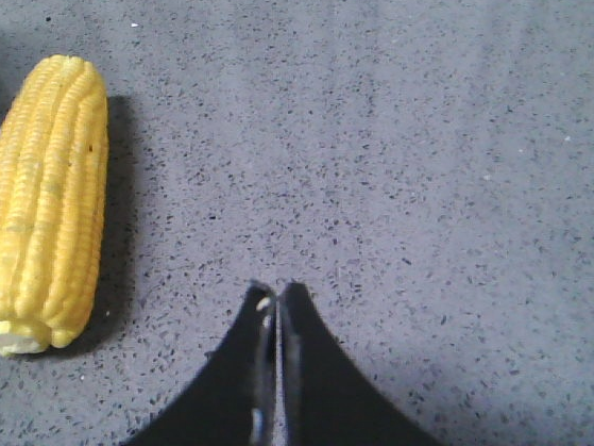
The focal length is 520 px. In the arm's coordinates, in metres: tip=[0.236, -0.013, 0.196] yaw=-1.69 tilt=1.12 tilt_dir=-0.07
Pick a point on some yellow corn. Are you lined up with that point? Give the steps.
Yellow corn: pixel (23, 265)
Spot straight below the gripper: (305, 442)
Error right in the picture ≈ -0.090 m
Error up in the picture ≈ 0.049 m
Picture right, in the arm's axes = (cos(yaw), sin(yaw)) = (cos(-1.69), sin(-1.69)) = (-0.119, -0.993)
Picture up, in the arm's axes = (-sin(yaw), cos(yaw)) = (0.993, -0.119)
Move = error right × picture right + error up × picture up = -0.090 × (-0.119, -0.993) + 0.049 × (0.993, -0.119) = (0.059, 0.084) m
Target = tip + move = (0.236, -0.013) + (0.059, 0.084) = (0.295, 0.071) m
Length of the move = √(0.059² + 0.084²) = 0.103 m
Lined up (within 0.02 m)? 0.103 ≥ 0.02, so no
